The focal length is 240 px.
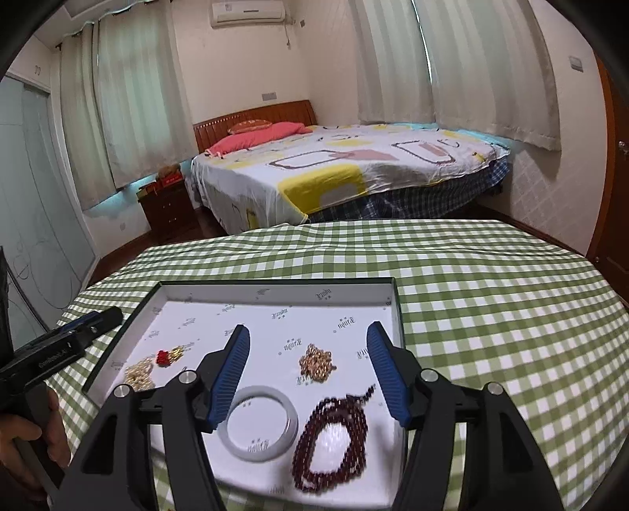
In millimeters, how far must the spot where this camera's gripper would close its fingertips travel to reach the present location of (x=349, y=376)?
95

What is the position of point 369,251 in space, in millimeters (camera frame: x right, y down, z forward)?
(89, -26, 336)

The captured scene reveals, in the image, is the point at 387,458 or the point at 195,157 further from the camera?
the point at 195,157

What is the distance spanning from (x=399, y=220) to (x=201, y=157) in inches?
81.64

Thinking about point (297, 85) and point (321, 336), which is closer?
point (321, 336)

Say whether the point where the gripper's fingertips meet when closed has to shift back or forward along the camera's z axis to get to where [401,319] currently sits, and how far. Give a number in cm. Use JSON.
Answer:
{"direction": "forward", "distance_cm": 6.4}

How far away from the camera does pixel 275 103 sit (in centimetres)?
223.3

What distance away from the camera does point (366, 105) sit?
1.658 metres

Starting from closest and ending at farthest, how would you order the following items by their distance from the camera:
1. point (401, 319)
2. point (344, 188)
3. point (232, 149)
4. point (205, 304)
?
point (401, 319), point (205, 304), point (344, 188), point (232, 149)

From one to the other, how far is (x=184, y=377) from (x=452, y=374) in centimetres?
20.8

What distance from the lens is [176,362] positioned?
0.772 feet

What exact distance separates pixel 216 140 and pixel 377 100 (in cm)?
157.4

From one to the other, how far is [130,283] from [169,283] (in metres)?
0.191

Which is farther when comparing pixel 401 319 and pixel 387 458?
pixel 401 319

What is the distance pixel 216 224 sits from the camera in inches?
78.93

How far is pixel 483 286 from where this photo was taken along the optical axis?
245 millimetres

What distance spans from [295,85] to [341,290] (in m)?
2.937

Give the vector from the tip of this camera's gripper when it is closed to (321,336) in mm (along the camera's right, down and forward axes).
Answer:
(14, 31, 110)

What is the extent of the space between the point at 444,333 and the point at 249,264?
0.939 ft

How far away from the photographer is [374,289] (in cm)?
25.1

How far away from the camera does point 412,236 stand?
0.402 meters

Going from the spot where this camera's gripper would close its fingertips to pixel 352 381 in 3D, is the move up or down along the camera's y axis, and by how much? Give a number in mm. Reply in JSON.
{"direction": "down", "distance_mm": 60}

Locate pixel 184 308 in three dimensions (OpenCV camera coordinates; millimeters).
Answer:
(-175, 55, 313)

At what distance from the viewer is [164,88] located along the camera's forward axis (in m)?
1.479

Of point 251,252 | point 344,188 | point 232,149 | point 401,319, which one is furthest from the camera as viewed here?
point 232,149

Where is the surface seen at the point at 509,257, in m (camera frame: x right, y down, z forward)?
(0.315, -0.020, 0.276)

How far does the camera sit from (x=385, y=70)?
1280 millimetres
